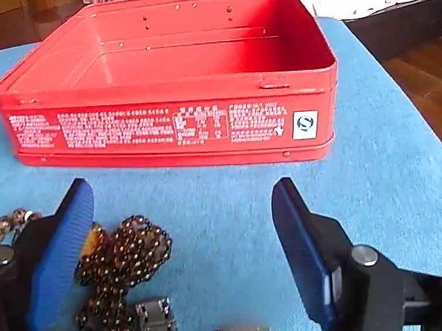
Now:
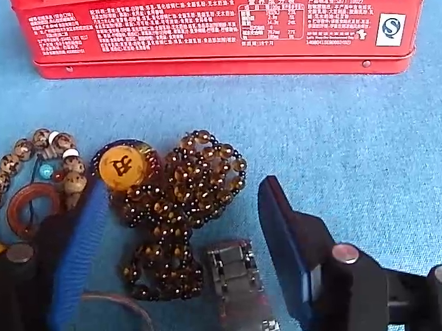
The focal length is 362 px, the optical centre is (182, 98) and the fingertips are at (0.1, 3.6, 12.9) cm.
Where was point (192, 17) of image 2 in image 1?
[137, 122]
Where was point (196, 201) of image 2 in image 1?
[130, 268]
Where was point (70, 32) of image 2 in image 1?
[42, 130]
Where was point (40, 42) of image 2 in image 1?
[19, 136]
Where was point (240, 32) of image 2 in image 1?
[176, 134]
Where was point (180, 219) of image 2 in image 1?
[117, 280]
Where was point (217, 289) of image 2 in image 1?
out of view
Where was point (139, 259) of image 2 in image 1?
[87, 309]
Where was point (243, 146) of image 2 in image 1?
[173, 227]
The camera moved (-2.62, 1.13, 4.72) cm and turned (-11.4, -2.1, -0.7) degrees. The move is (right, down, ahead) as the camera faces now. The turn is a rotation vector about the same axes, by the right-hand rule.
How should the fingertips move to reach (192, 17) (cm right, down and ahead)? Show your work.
In image 1: (137, 122)
Lens distortion: small
With the camera's turn undone = (137, 122) rotated by (11.4, 2.1, 0.7) degrees = (150, 49)
Disparity in x = 150 - 192 = -42 px
Pixels from centre = 150 - 182 = -32 px
Depth = (focal length · move right - pixels from centre · move ahead) / disparity = (362 · (-2.62) - (-32) · 4.72) / (-42) = (-948.44 - (-151.04)) / (-42) = -797.4 / (-42) = 19.0 cm
Right of the camera ≈ 0.5 cm
Down from the camera ≈ -4.4 cm
Offset = (right, down, depth) - fingertips = (0.5, -4.4, 19.0) - (0.1, 3.6, 12.9) = (0.4, -8.0, 6.1) cm
Is that point where the fingertips would close? no
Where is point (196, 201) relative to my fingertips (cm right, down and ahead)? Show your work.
In image 1: (130, 268)
Lens distortion: too large to triangulate
Depth by eye ≈ 13.6 cm
Right of the camera = (x - centre x) · depth / focal length = (196 - 182) · 13.6 / 362 = 0.5 cm
Down from the camera = (y - centre y) · depth / focal length = (201 - 98) · 13.6 / 362 = 3.9 cm
Offset = (right, down, depth) - fingertips = (0.5, 3.9, 13.6) - (0.1, 3.6, 12.9) = (0.4, 0.3, 0.7) cm
Is that point where the fingertips would close? maybe
